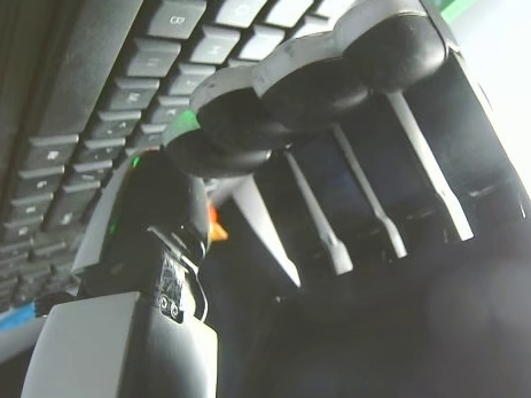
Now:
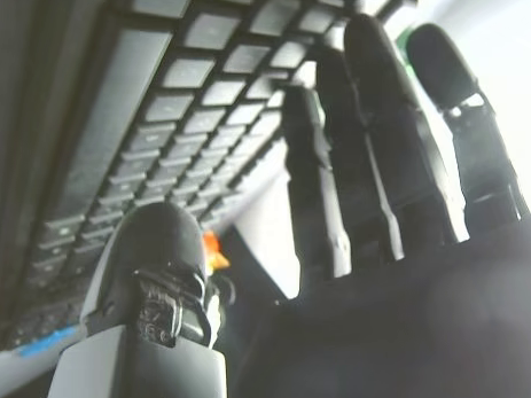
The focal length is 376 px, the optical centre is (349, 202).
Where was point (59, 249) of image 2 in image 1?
[44, 183]
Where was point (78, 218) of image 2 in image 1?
[71, 138]
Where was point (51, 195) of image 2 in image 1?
[38, 92]
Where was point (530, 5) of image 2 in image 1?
out of view
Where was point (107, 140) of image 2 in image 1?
[120, 7]
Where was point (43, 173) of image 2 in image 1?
[29, 55]
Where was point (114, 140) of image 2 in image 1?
[129, 10]
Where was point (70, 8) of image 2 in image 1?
out of view
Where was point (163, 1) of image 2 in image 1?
out of view
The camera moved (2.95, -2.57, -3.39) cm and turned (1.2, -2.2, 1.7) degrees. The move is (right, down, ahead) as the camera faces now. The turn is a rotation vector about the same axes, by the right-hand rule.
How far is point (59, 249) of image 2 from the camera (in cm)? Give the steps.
In image 1: (44, 183)
Lens distortion: small
With the camera's turn undone = (44, 183) rotated by (-1.2, 2.2, -1.7) degrees = (67, 200)
Disparity in y = 200 − 249 = -49 px
Pixels from centre = 200 − 202 = -2 px
Depth = (focal length × move down − pixels from centre × move ahead) ÷ disparity = (376 × (-2.57) − (-2) × (-3.39)) ÷ (-49) = (-966.32 − 6.78) ÷ (-49) = -973.1 ÷ (-49) = 19.9 cm
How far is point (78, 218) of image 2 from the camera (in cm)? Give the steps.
In image 1: (71, 138)
Lens distortion: small
With the camera's turn undone = (71, 138) rotated by (-1.2, 2.2, -1.7) degrees = (92, 155)
Disparity in y = 155 − 218 = -63 px
Pixels from centre = 155 − 202 = -47 px
Depth = (focal length × move down − pixels from centre × move ahead) ÷ disparity = (376 × (-2.57) − (-47) × (-3.39)) ÷ (-63) = (-966.32 − 159.33) ÷ (-63) = -1125.65 ÷ (-63) = 17.9 cm
